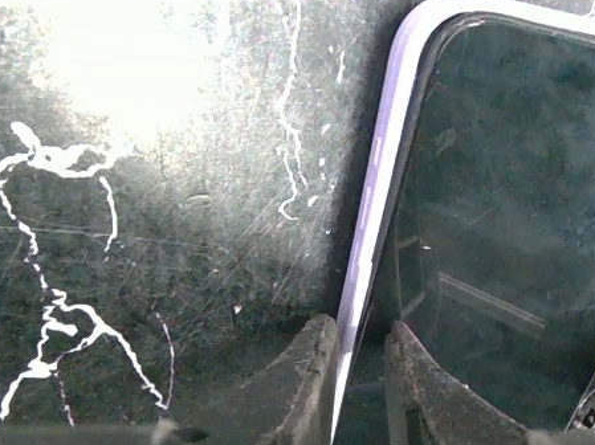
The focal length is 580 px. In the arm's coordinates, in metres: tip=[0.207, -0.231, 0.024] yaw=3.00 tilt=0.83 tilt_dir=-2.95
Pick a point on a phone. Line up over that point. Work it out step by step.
Phone: at (551, 117)
Where the gripper would land: (341, 319)
Offset right in the picture ≈ 0.045 m
Offset up in the picture ≈ 0.051 m
Picture right, in the arm's axes = (cos(yaw), sin(yaw)) = (cos(3.00), sin(3.00)) = (-0.990, 0.141)
Picture up, in the arm's axes = (-sin(yaw), cos(yaw)) = (-0.141, -0.990)
Move = offset right * picture right + offset up * picture up = 0.045 * (-0.990, 0.141) + 0.051 * (-0.141, -0.990) = (-0.052, -0.044) m
New position = tip + move = (0.207, -0.231) + (-0.052, -0.044) = (0.155, -0.275) m
Length of the move = sqrt((-0.052)^2 + (-0.044)^2) = 0.068 m
Lined up to begin with (within 0.02 m)? 0.068 >= 0.02, so no
